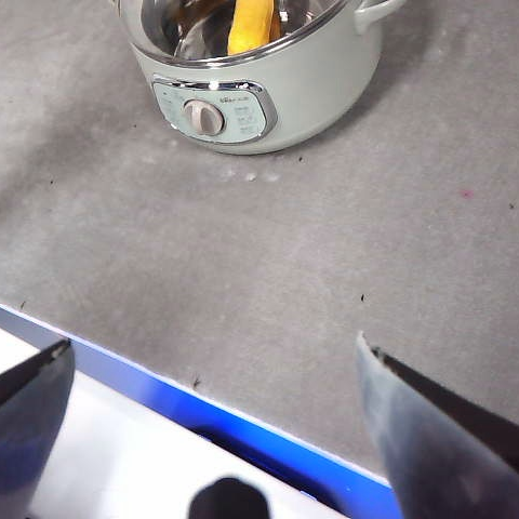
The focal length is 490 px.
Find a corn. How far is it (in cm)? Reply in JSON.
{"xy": [249, 25], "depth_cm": 50.0}
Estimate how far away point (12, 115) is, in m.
0.663
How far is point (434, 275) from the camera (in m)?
0.410
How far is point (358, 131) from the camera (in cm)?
49.6
